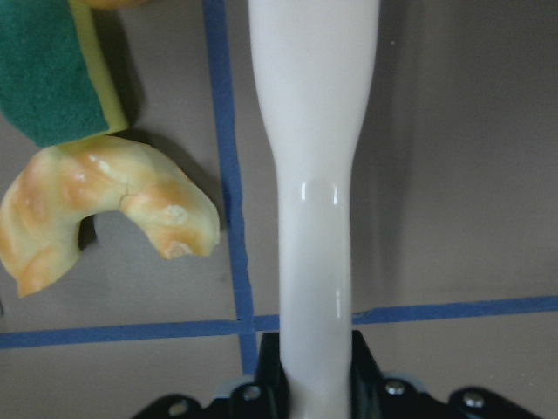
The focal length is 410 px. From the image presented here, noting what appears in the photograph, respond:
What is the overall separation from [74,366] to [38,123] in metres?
0.143

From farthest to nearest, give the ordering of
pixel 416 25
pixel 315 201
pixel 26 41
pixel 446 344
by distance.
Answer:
pixel 446 344, pixel 416 25, pixel 26 41, pixel 315 201

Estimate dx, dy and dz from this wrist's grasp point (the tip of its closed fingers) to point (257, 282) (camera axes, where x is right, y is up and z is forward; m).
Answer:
(-0.024, 0.019, 0.058)

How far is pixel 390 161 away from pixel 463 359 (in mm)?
127

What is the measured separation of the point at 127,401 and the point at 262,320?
0.321 feet

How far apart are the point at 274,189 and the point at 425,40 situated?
0.098 meters

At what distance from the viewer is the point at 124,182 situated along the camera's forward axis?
17.9 cm

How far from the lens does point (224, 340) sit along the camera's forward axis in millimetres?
229

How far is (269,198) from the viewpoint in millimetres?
204

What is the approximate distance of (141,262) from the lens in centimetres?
21.4

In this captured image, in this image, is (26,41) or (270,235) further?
(270,235)

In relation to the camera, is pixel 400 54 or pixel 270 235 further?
pixel 270 235

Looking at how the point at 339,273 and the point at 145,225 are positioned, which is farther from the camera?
the point at 145,225

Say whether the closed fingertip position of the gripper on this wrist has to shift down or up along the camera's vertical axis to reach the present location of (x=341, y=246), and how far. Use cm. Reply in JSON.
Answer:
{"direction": "up", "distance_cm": 4.6}

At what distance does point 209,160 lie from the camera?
19.9 centimetres

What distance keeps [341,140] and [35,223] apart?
0.145 metres

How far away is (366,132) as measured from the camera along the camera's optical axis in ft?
0.640

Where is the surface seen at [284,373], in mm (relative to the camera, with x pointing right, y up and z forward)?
(2, -53, 132)

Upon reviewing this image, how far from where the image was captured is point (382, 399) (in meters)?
0.108

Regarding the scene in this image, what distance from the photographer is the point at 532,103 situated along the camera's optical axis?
192mm

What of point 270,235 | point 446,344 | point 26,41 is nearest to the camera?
point 26,41

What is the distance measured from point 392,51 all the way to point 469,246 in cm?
10.8

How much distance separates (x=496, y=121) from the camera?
0.637 ft

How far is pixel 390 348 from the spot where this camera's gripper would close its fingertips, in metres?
0.090

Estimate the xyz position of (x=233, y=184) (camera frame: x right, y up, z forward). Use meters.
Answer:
(-0.023, 0.013, 0.202)

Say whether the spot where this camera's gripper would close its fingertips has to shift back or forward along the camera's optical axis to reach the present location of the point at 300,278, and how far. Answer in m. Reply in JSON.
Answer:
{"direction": "back", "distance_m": 0.034}

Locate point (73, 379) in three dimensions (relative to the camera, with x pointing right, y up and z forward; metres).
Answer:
(-0.120, -0.098, 0.236)
